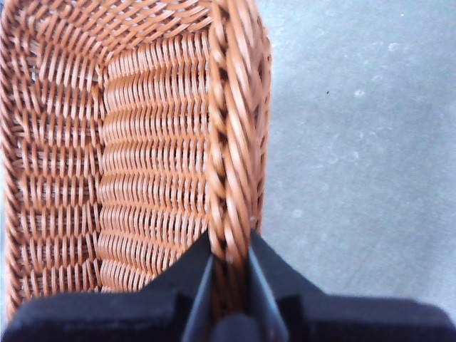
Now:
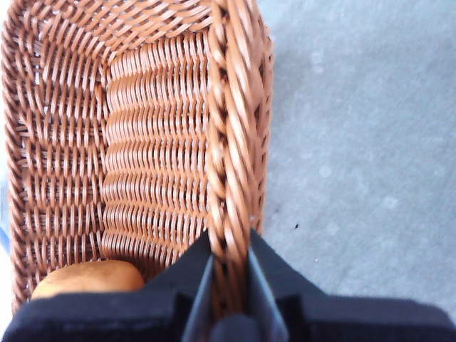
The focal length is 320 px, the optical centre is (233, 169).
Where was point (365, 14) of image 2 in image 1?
hidden
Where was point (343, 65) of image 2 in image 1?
hidden
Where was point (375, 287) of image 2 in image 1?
hidden
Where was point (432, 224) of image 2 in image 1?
[326, 223]
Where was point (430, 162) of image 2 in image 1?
[318, 181]
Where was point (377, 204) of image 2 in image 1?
[289, 216]
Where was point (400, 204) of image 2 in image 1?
[304, 213]
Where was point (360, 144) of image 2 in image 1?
[271, 176]
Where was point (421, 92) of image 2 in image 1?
[304, 137]
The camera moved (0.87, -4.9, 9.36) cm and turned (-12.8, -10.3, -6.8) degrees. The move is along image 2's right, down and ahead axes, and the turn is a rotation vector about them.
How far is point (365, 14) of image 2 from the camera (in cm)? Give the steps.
Match in image 1: hidden, so can't triangulate
Estimated depth ≈ 33.1 cm
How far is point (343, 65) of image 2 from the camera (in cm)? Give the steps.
Match in image 1: hidden, so can't triangulate
Estimated depth ≈ 32.9 cm
